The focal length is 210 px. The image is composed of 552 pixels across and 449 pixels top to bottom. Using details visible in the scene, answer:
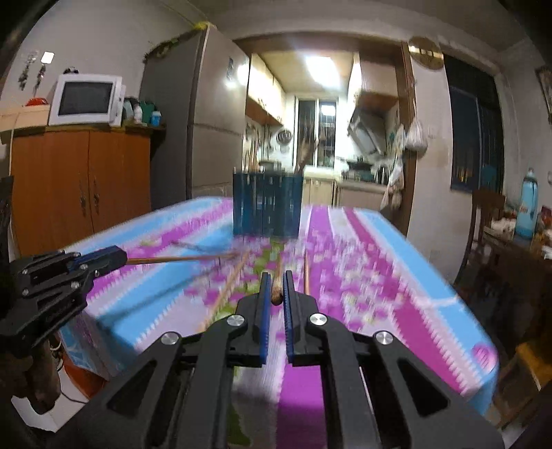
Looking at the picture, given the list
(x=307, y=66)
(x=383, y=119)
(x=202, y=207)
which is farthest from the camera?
(x=307, y=66)

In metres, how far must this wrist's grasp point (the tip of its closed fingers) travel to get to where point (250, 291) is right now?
0.14

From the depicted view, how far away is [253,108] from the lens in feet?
7.79

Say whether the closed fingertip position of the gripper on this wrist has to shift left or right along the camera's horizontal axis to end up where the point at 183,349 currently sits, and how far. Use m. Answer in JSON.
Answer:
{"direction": "left", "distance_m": 0.036}

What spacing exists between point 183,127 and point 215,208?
61.3 cm

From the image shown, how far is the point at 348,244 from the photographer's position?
1.430ft

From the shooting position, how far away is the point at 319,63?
2.08 meters

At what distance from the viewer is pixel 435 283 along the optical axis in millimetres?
268

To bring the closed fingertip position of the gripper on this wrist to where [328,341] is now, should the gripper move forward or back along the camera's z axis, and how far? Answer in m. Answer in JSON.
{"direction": "back", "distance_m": 0.064}

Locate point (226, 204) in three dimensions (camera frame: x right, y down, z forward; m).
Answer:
(-0.192, -0.091, 0.786)

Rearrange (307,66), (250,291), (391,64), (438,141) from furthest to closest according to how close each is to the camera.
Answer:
(307,66), (391,64), (438,141), (250,291)

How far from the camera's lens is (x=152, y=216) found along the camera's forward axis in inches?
23.04

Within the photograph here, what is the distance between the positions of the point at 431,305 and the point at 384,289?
76mm

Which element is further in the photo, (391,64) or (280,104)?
(280,104)

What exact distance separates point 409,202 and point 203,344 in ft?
5.51

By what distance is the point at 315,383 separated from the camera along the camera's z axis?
131 millimetres

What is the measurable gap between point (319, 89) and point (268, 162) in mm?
1597

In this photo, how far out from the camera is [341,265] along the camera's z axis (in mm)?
337

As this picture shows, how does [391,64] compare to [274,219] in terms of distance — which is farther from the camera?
[391,64]

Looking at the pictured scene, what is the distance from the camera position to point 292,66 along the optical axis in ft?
7.32

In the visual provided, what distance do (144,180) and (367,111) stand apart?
2.31 meters

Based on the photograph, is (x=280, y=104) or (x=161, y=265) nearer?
(x=161, y=265)

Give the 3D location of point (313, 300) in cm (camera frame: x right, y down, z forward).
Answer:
(1.8, 3.4, 9.7)

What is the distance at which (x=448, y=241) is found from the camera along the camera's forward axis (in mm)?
1346

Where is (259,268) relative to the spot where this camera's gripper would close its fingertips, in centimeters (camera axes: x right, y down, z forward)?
(-2.8, 2.3, 19.0)

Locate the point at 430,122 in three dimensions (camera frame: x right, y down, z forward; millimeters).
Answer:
(1174, -816, 1150)

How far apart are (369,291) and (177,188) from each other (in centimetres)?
110.3
